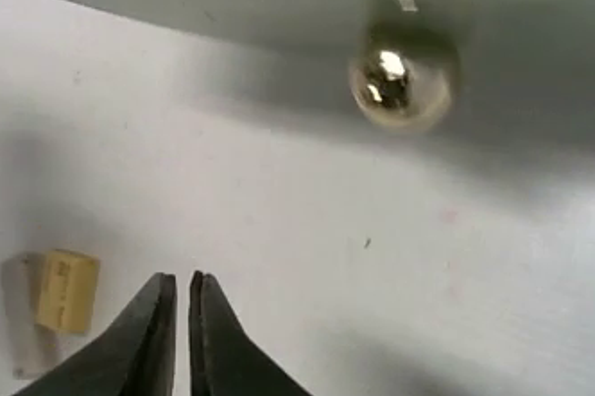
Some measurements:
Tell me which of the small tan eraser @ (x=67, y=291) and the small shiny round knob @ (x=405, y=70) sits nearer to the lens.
small shiny round knob

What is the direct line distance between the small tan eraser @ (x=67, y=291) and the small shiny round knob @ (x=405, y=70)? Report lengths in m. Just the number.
0.187

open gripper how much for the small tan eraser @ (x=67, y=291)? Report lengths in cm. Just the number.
2.4

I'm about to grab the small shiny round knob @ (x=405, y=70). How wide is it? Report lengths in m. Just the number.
0.022

